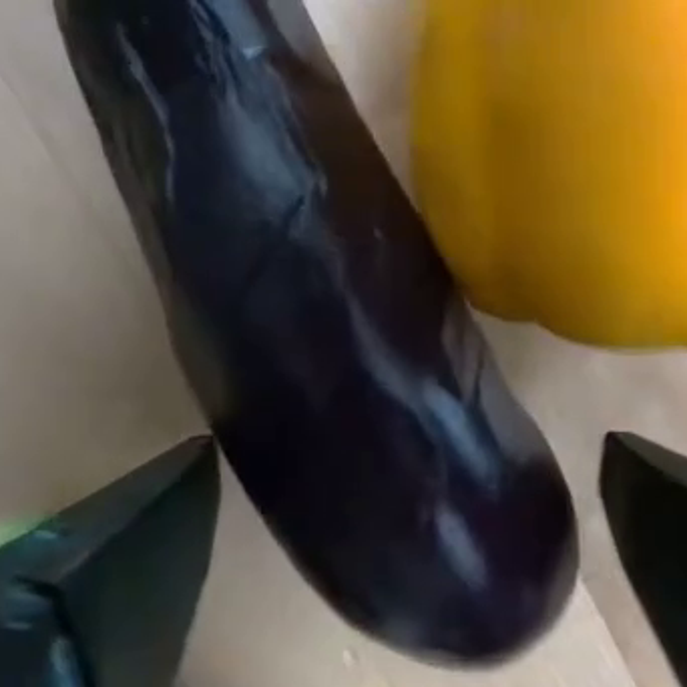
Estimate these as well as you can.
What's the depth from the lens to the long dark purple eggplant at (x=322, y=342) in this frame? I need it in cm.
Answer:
About 7.6 cm
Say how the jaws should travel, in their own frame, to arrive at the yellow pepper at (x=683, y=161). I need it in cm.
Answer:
2.2 cm right, 5.2 cm up, 3.1 cm back
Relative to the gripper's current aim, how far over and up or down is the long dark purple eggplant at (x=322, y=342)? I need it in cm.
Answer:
1.3 cm left, 3.1 cm up
